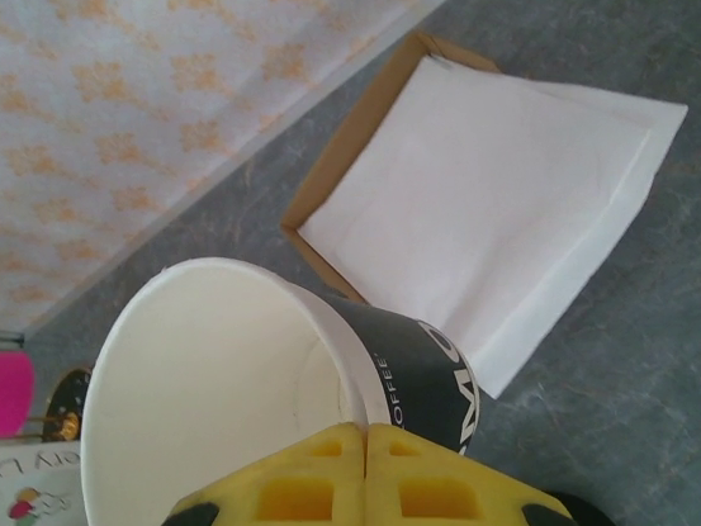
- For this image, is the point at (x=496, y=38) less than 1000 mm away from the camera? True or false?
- True.
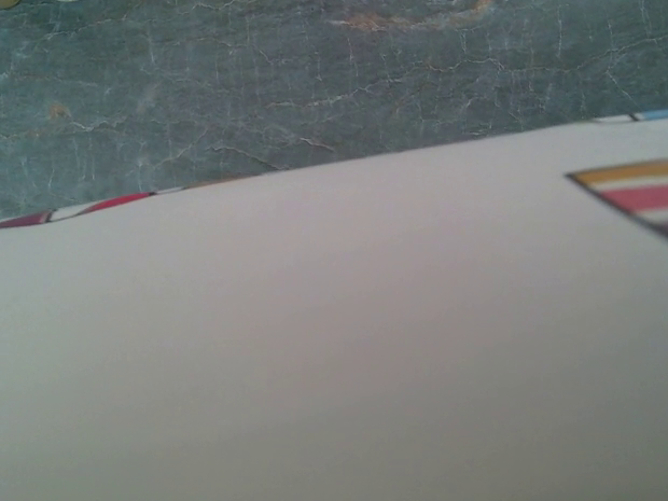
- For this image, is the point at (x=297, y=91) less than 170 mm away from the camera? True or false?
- False.
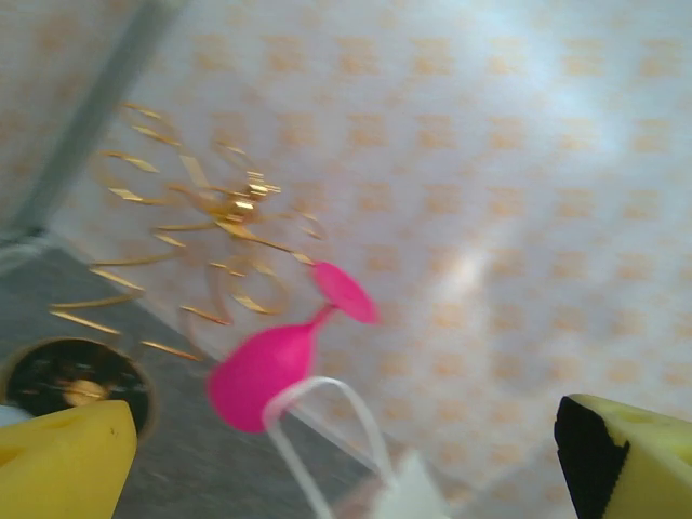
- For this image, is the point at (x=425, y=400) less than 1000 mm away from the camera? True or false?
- True.
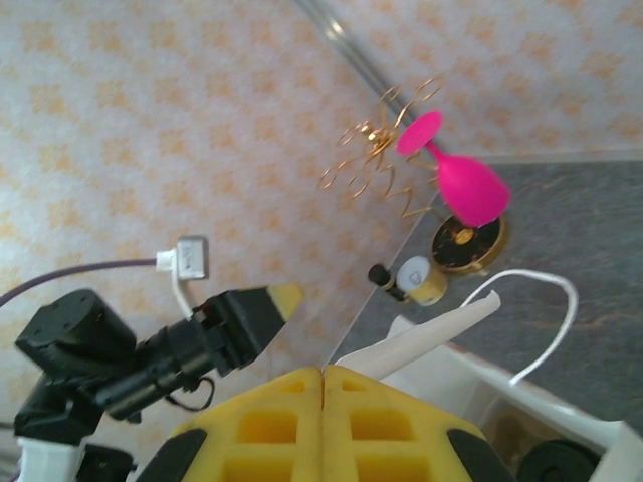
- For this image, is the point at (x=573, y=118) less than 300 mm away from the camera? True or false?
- False.
